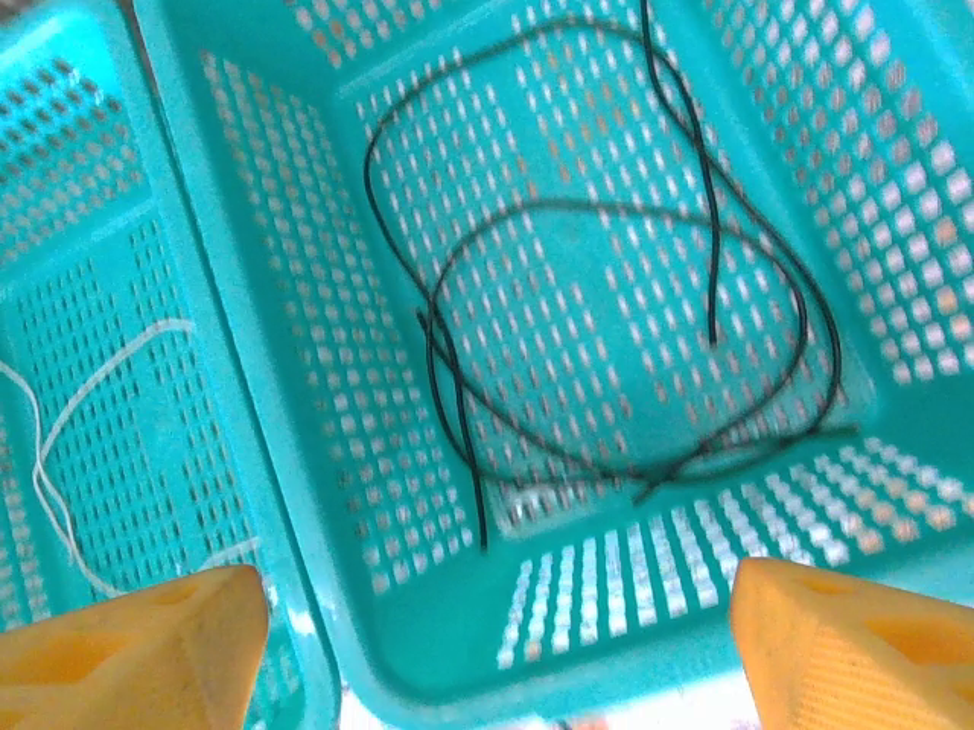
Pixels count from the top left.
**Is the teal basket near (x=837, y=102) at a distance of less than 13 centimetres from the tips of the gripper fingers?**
No.

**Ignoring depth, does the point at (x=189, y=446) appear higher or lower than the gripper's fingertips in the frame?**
Higher.

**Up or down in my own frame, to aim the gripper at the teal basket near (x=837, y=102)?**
Up.

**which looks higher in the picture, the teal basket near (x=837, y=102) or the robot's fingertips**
The teal basket near (x=837, y=102).

